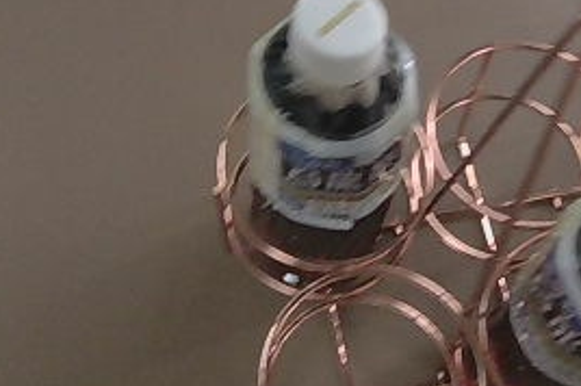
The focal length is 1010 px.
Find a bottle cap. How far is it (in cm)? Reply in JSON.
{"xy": [334, 48], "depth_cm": 36.1}
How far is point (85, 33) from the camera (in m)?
0.623
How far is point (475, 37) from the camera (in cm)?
62.8
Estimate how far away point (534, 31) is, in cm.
63.1
